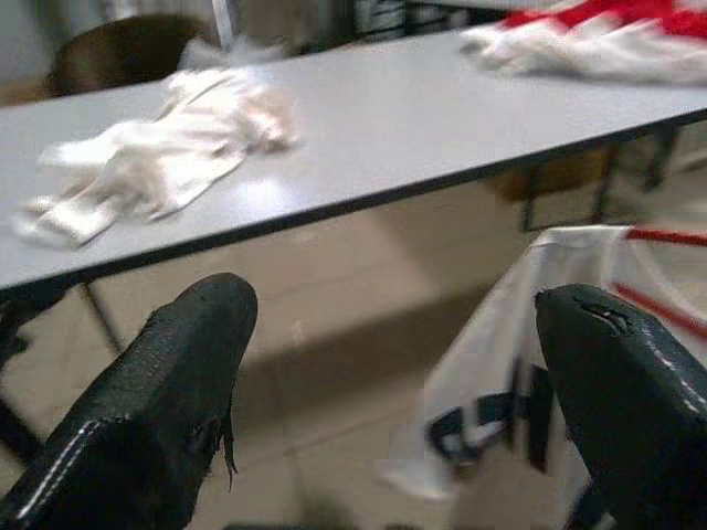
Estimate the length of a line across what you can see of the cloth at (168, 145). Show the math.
Real size: about 29.9 cm
Endpoints: (19, 233), (268, 88)
Apparent size = sqrt((268 - 19)^2 + (233 - 88)^2) = 288 px
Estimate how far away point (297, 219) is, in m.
0.384
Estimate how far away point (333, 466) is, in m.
0.910
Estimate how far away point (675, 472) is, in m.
0.061
